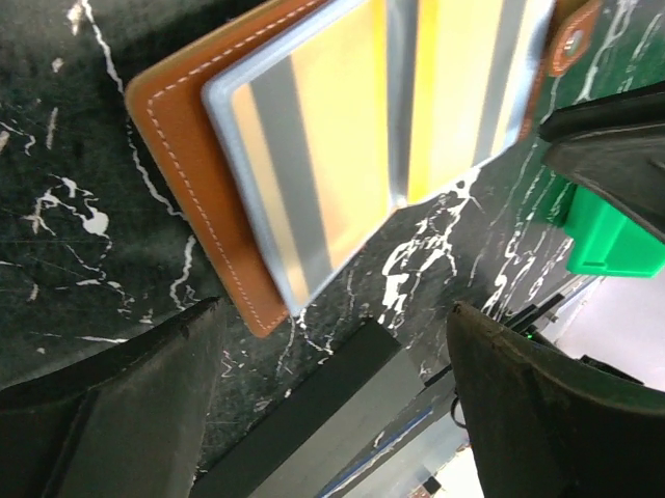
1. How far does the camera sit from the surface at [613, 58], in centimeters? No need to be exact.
It's about 25 centimeters away.
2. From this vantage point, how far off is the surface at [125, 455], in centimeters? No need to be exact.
Depth: 8 centimeters.
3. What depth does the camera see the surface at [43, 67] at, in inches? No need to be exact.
I'd say 3 inches.
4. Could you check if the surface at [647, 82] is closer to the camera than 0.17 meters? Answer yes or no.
no
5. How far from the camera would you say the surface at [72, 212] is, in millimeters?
Maybe 108 millimeters.
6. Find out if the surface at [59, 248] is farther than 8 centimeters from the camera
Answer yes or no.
yes
